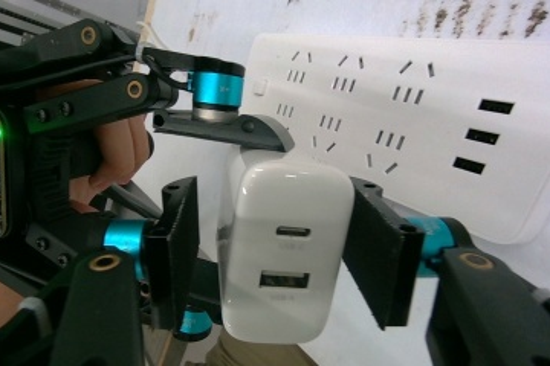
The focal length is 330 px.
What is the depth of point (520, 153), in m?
0.138
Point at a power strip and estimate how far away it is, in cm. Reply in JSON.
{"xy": [425, 113], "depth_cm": 16.9}
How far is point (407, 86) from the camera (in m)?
0.177
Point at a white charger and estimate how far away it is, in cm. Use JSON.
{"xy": [289, 194], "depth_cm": 6.2}
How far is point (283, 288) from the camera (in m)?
0.068
